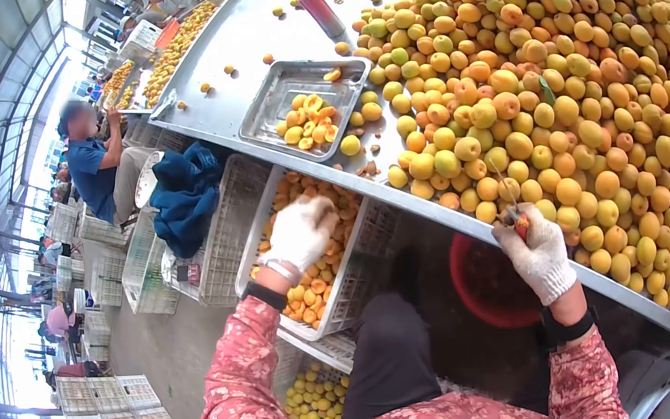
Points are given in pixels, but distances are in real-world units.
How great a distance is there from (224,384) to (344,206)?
22.53 inches

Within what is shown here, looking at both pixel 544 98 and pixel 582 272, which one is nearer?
pixel 582 272

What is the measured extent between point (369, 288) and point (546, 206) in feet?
1.98

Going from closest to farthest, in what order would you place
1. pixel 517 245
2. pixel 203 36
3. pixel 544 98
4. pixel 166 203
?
pixel 517 245
pixel 544 98
pixel 166 203
pixel 203 36

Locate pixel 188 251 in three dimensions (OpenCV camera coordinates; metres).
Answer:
(-0.480, 0.129, 0.832)

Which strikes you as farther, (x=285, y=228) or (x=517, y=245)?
(x=285, y=228)

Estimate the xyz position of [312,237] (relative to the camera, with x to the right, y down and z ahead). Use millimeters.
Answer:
(-31, 39, 395)

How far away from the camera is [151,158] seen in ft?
4.06

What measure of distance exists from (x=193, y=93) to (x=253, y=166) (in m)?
0.52

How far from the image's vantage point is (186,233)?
2.490ft

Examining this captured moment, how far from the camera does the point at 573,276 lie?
0.24 meters

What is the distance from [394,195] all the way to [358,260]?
323 millimetres

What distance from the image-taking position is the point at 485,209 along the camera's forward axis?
1.284 feet

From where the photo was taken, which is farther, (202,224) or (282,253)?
(202,224)

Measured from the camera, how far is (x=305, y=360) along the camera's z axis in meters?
0.90

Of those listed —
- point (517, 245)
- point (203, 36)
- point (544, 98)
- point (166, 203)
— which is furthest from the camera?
point (203, 36)

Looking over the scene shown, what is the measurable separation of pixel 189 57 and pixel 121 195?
0.86 m

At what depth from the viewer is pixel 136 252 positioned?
4.524ft

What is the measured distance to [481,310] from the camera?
51.0 centimetres

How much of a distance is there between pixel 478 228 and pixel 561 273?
0.505 ft

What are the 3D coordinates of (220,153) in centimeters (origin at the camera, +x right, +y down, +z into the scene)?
(-36.9, -18.4, 85.4)

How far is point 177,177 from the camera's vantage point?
823 mm

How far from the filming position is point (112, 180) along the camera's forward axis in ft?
4.16
